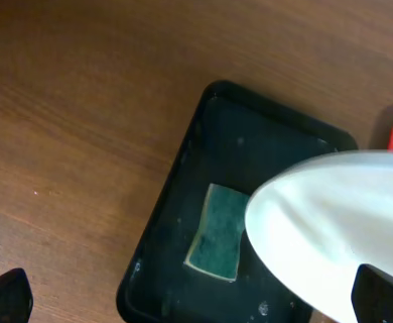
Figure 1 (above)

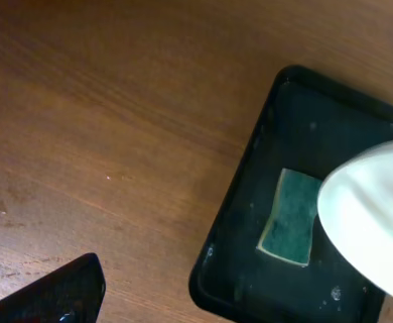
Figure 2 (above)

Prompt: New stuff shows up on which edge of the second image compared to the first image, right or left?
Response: Left

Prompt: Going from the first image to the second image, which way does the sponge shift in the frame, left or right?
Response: Right

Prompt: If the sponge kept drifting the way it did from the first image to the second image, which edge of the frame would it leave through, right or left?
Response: Right

